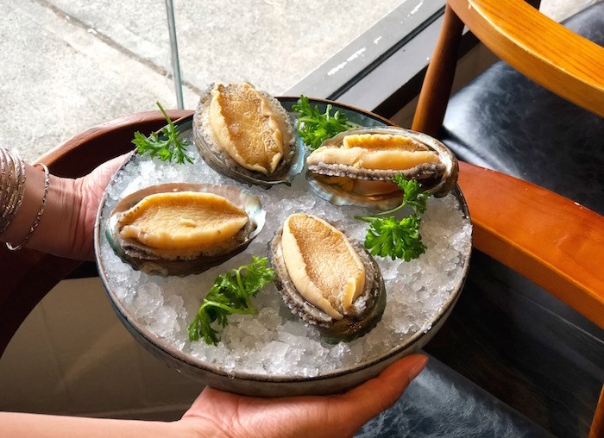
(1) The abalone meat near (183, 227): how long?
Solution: ~4.3 in
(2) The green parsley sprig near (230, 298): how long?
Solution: ~2.9 in
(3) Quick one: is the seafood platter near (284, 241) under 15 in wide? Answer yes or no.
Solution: yes
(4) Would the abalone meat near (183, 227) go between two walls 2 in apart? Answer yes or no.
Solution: no
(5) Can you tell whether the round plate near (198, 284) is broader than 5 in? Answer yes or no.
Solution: yes
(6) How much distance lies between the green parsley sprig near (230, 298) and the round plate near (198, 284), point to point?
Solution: ~1.4 in
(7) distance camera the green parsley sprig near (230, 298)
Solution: ~28.8 in
